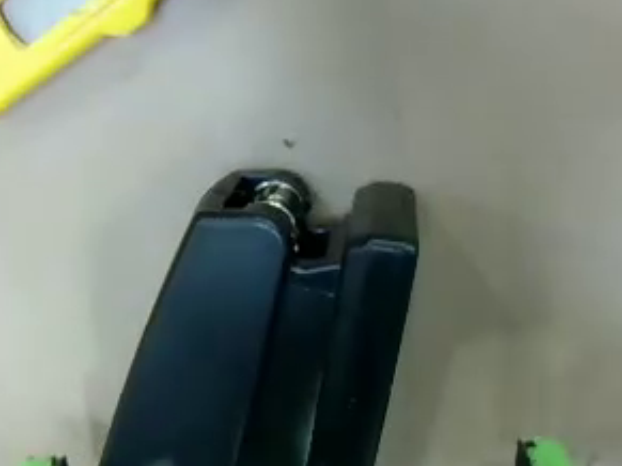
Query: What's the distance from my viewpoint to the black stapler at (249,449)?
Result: approximately 4.8 inches
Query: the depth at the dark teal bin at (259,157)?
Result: no dark teal bin in view
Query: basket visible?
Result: no
